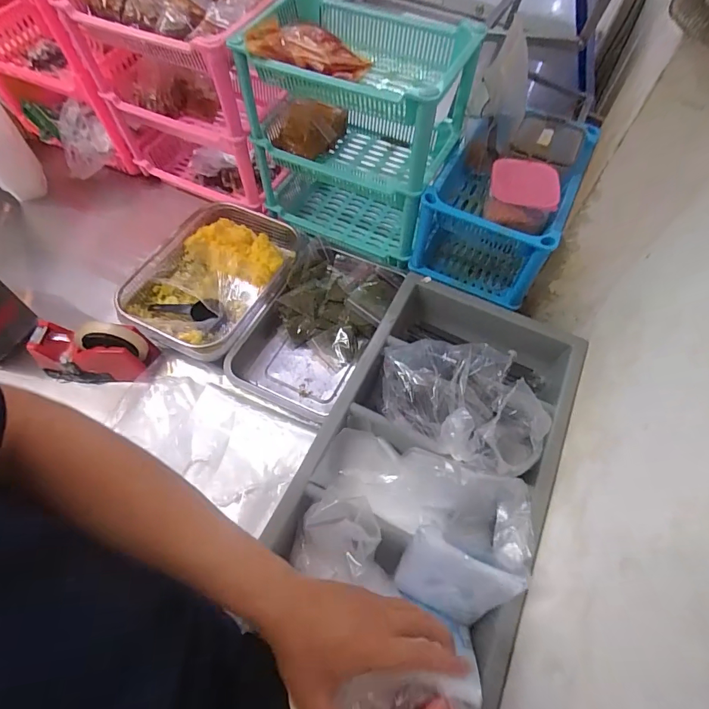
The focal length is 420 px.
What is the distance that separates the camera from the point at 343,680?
1.043 feet

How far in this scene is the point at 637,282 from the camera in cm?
53.8

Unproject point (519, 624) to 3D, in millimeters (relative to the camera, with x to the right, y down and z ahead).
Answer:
(170, 278, 437)

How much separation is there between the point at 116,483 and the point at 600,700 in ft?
1.189

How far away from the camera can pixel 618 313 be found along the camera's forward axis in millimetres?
551

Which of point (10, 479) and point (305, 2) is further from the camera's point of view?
point (305, 2)

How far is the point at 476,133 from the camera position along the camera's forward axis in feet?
2.185

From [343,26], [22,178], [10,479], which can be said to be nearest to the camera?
[10,479]

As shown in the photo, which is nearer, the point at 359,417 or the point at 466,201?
the point at 359,417

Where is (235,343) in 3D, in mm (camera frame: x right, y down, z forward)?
(-190, -18, 673)

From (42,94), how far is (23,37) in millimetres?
163

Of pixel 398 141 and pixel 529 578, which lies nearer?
pixel 529 578

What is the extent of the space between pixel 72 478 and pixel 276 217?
613 millimetres

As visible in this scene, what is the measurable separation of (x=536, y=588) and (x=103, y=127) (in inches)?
40.60

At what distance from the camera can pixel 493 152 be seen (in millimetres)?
686

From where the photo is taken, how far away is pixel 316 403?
65.8 cm

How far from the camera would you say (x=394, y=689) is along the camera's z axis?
0.323 m

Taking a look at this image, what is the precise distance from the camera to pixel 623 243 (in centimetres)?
54.8

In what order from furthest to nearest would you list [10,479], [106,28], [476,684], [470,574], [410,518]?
[106,28] → [410,518] → [470,574] → [476,684] → [10,479]

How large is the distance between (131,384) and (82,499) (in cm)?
41.8

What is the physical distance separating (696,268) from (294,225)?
0.622 meters

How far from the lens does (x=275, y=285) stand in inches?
28.54

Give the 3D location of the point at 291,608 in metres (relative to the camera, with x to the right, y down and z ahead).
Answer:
(-0.048, 0.194, 0.324)
